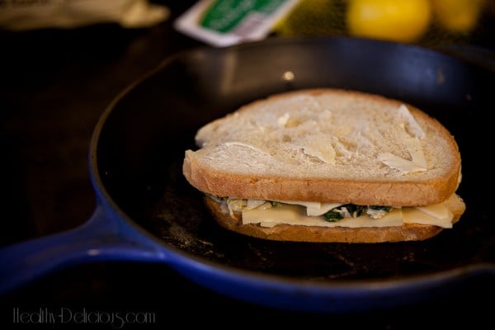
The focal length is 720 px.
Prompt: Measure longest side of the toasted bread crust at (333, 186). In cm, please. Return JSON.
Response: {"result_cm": 13.6}

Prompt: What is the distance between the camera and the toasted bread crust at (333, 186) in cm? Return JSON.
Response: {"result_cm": 35.5}

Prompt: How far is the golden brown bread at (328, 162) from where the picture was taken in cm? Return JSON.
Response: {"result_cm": 36.7}

